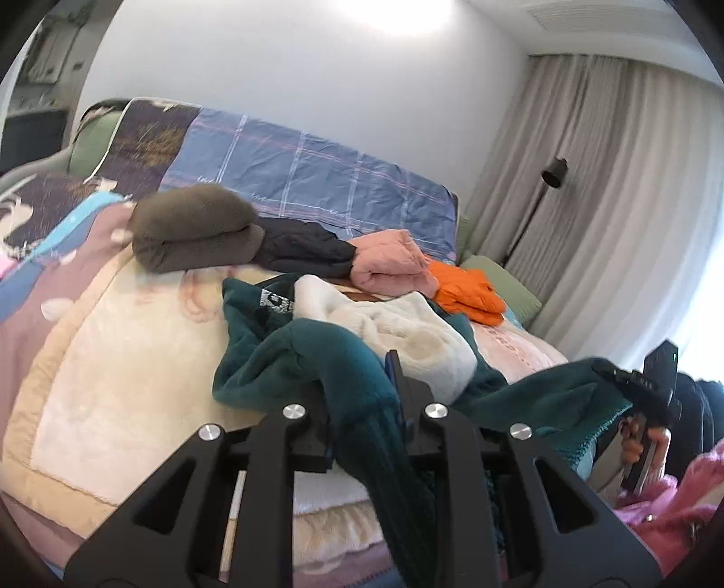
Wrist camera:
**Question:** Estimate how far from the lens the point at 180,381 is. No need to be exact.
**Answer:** 26 cm

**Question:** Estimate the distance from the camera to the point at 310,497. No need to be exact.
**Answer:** 19 cm

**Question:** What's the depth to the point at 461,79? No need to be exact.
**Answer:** 137 cm

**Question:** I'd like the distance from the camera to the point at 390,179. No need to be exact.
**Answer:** 141 cm

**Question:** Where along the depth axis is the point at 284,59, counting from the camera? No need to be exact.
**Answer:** 103 cm

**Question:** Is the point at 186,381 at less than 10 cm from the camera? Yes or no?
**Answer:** No

